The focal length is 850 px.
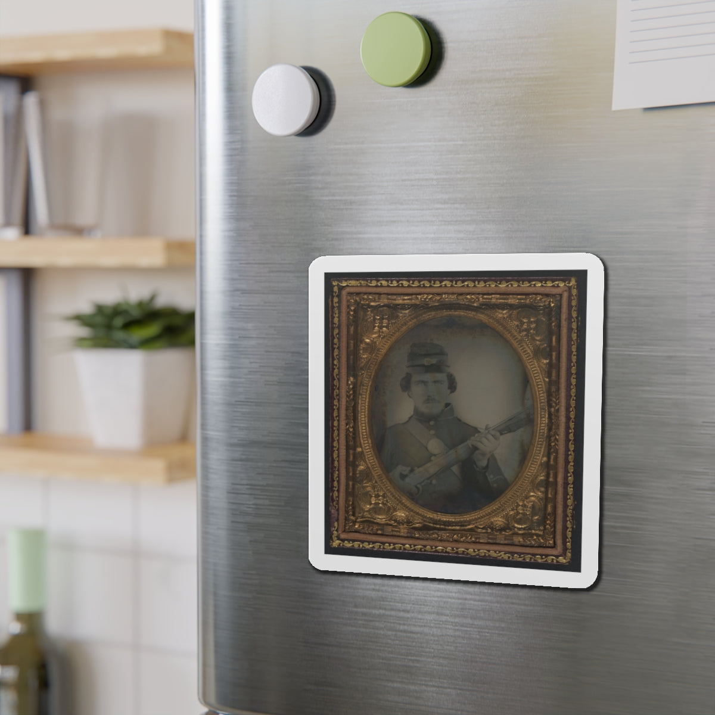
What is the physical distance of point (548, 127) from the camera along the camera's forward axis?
0.48 metres

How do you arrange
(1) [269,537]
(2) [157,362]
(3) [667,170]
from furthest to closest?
(2) [157,362], (1) [269,537], (3) [667,170]

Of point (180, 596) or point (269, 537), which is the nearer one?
point (269, 537)

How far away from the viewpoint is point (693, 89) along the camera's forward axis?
0.46 meters

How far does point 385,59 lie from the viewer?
0.49 meters

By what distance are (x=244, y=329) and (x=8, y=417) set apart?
0.86 metres

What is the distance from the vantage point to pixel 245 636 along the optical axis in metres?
0.56

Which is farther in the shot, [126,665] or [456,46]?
[126,665]

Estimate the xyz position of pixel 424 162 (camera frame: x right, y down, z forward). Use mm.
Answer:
(40, -115, 500)

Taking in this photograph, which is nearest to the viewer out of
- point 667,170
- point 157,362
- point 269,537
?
point 667,170

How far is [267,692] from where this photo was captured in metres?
0.56

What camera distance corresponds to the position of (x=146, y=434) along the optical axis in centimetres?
110

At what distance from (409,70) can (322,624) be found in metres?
0.34

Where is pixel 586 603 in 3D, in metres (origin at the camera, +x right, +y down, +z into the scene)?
(0.13, 0.14, 0.49)

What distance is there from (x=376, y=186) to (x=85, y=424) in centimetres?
88

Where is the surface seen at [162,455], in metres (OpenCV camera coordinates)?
(-0.24, 0.12, 1.05)

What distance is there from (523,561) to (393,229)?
21 centimetres

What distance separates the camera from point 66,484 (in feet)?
4.23

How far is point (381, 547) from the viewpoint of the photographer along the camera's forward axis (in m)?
0.52

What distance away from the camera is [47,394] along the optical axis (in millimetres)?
1284

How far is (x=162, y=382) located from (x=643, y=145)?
78 cm

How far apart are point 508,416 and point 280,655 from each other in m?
0.22

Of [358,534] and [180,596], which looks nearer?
[358,534]
